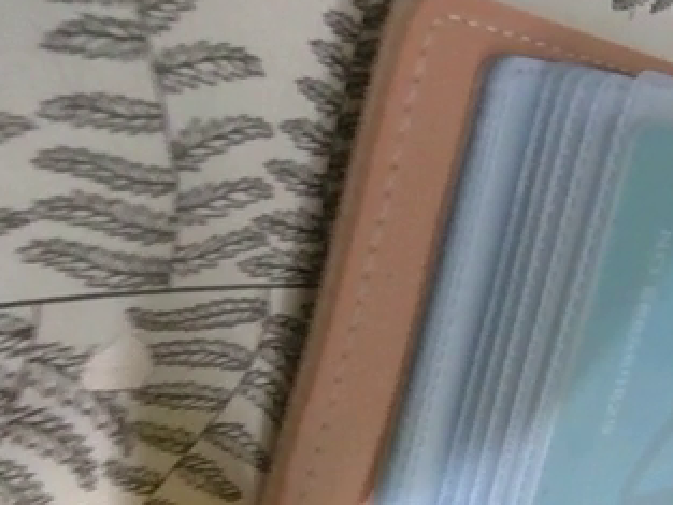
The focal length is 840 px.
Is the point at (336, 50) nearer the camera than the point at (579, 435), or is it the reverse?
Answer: The point at (336, 50).
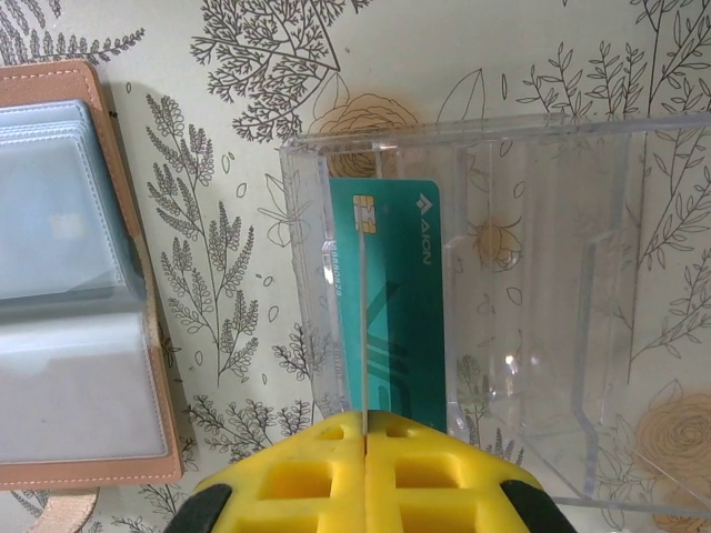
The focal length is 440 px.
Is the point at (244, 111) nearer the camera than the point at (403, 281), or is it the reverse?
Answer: The point at (403, 281).
